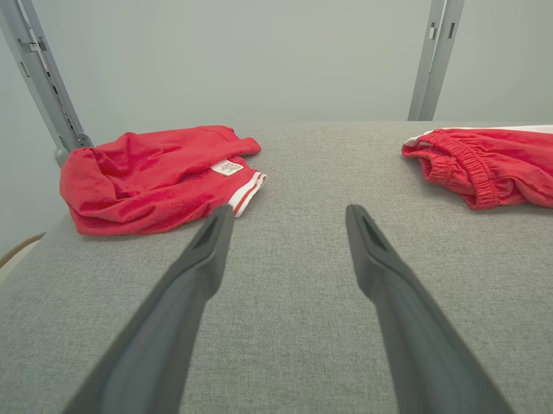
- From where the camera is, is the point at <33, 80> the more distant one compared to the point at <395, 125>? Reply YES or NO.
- YES
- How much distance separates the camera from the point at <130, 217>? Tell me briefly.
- About 26.3 centimeters.
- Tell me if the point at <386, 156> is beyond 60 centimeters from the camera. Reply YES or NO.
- NO
